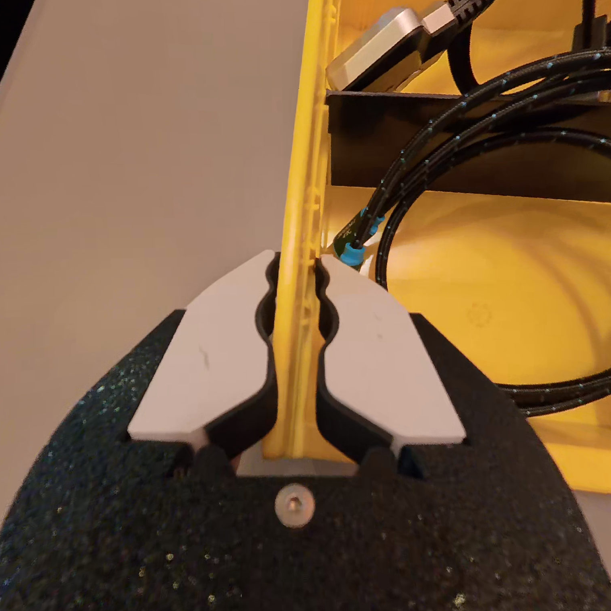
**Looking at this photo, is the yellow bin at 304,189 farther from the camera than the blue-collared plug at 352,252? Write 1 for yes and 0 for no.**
0

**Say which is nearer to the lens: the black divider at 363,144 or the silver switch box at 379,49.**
The silver switch box is nearer.

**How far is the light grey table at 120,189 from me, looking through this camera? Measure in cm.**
I'd say 21.1 cm.

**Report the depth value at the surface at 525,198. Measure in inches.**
The depth is 8.0 in.

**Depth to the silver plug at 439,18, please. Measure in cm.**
Its depth is about 13.5 cm.

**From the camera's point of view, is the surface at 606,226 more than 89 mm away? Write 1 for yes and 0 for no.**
1

